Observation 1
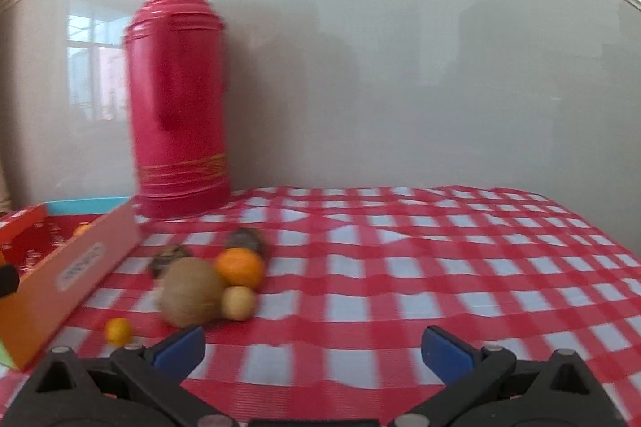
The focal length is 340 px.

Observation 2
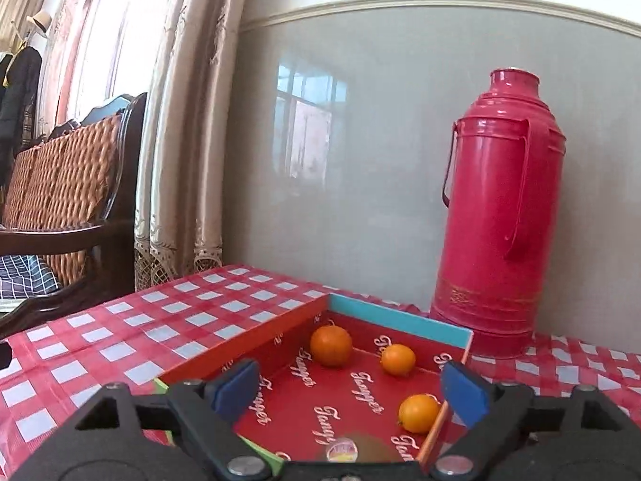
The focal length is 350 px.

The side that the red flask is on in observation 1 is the left.
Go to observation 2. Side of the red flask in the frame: right.
